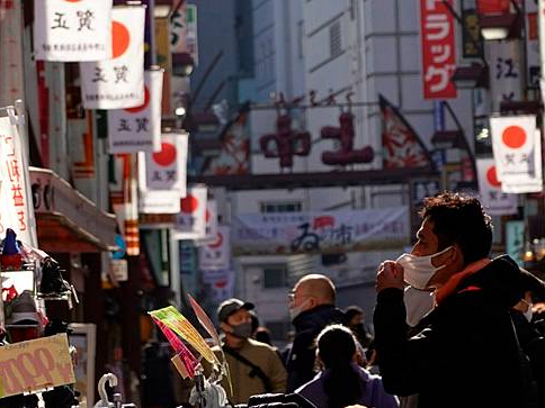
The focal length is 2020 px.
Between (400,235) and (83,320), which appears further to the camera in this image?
(400,235)

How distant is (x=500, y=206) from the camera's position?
43.6 metres

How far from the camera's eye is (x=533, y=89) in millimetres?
43297

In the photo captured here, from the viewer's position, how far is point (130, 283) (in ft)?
113

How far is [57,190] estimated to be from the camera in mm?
16114

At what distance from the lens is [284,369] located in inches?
488

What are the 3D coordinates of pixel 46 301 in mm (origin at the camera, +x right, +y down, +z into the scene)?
(-1086, 471, 9730)

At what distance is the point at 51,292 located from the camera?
9.00 metres

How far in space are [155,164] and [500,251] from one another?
1846 cm

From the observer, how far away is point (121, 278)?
106 ft

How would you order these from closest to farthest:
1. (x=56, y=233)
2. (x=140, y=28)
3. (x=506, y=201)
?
(x=56, y=233) → (x=140, y=28) → (x=506, y=201)

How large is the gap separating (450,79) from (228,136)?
71.5 feet

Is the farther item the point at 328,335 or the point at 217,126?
the point at 217,126

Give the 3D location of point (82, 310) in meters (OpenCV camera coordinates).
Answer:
(-2.46, 1.38, 26.19)

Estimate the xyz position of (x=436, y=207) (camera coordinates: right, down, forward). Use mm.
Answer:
(511, 11, 6303)

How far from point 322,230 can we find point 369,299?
42.3 feet

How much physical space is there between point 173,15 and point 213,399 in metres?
42.8

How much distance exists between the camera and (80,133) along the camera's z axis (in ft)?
93.4

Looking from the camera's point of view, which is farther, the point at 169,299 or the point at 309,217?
the point at 309,217

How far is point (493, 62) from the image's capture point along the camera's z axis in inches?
1861

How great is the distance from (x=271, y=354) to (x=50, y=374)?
18.6 ft

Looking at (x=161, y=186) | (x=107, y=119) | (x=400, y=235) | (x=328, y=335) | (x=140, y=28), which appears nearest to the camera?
(x=328, y=335)

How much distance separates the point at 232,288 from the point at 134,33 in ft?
182
